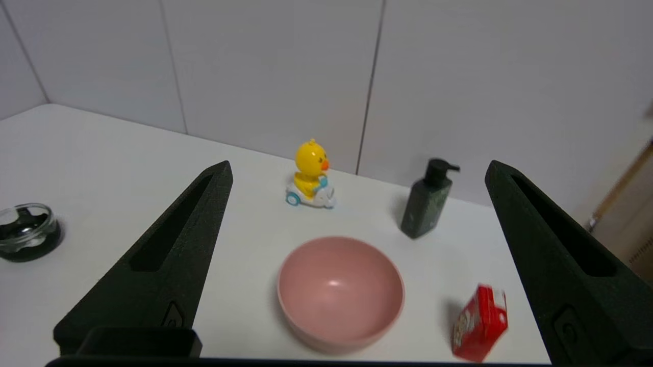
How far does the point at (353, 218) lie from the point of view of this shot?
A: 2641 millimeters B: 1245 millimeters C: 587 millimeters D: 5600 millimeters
C
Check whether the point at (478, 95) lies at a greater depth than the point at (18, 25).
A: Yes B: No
B
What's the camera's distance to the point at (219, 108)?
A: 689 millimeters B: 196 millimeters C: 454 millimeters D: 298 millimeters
A
